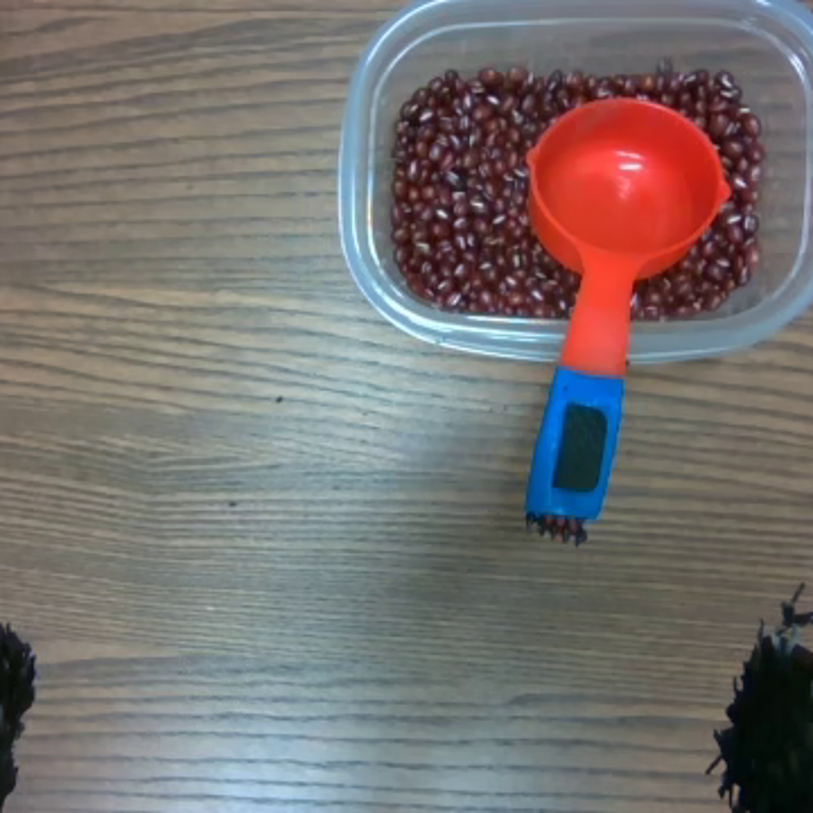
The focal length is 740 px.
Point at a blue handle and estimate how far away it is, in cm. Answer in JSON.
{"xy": [572, 459], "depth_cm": 22.0}
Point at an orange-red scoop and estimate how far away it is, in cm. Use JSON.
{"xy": [628, 188], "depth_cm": 27.0}
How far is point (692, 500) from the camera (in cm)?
30.4
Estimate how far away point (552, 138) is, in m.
0.257
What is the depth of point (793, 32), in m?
0.225
